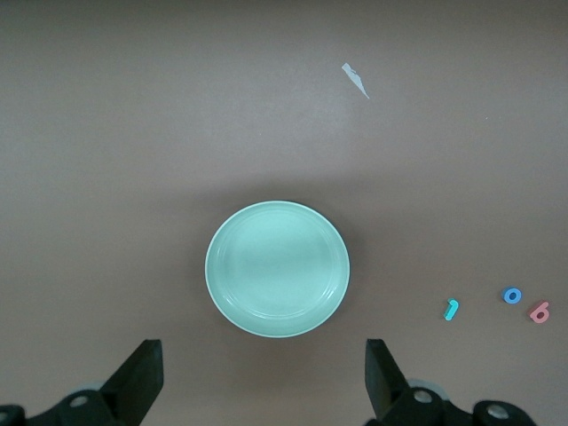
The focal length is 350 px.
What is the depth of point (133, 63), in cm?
44.5
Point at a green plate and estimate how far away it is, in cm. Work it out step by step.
Location: (277, 262)
Endpoints: (205, 268), (349, 268)
Size in the image = 349 − 205 = 144 px
Physical size ≈ 19.8 cm
Distance from the camera = focal length × physical size ÷ size in the image = 350 × 19.8 ÷ 144 = 48.1 cm
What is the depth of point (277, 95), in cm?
45.3
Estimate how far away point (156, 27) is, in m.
0.436
